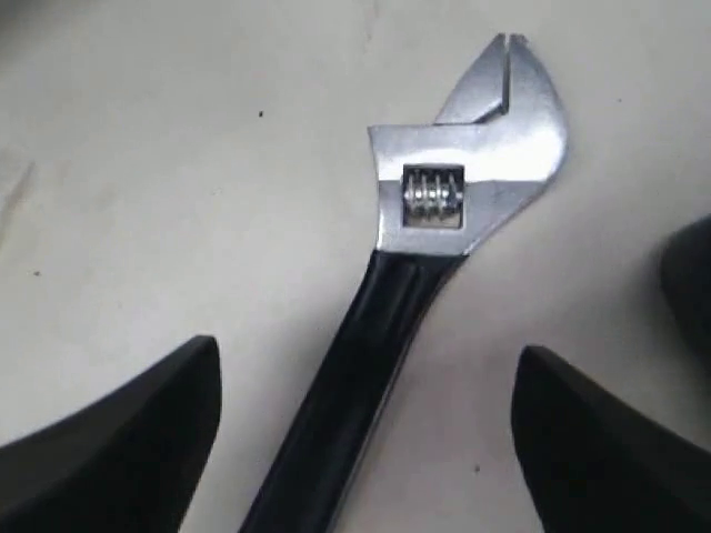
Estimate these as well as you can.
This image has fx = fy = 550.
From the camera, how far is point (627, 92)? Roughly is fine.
149 mm

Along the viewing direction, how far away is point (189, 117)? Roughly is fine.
167 mm

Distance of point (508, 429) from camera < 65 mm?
no

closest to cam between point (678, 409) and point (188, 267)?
point (678, 409)

